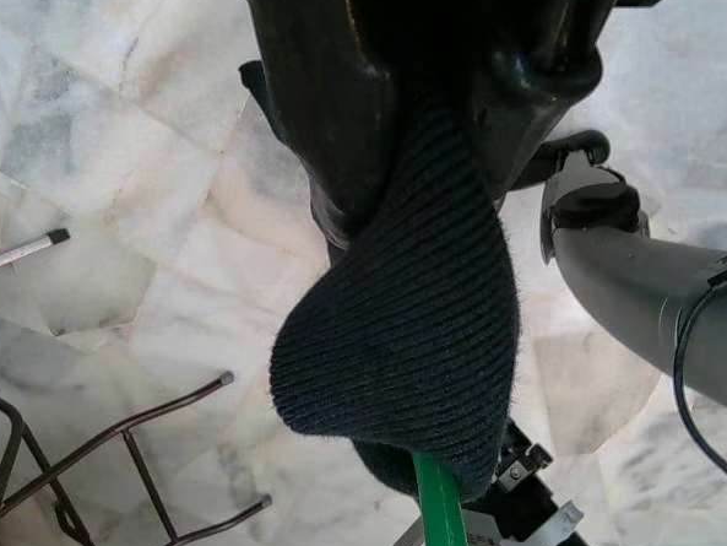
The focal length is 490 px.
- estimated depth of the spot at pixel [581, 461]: 108.7 cm.
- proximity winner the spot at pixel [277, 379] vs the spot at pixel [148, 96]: The spot at pixel [277, 379].
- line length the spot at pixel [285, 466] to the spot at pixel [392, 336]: 123.3 cm.
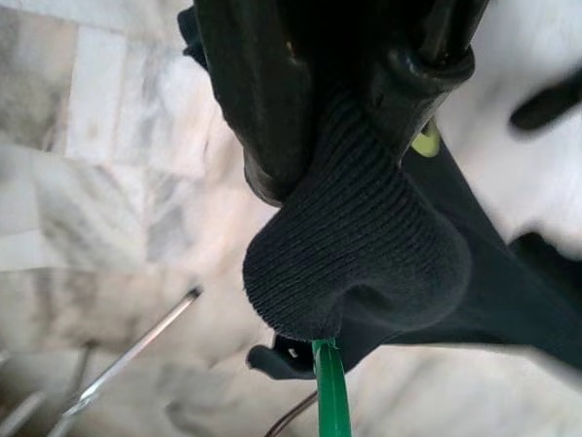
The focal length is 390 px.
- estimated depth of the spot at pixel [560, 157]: 73.2 cm.
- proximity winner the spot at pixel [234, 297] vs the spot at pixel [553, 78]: The spot at pixel [553, 78].
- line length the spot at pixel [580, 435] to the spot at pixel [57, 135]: 153.2 cm.
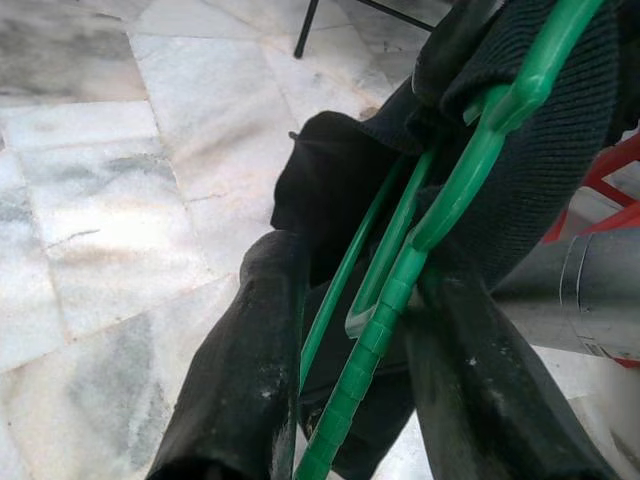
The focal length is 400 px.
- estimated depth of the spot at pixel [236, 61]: 106.0 cm.
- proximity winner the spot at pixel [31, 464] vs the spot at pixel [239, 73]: The spot at pixel [31, 464].
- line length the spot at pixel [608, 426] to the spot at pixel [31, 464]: 111.9 cm.
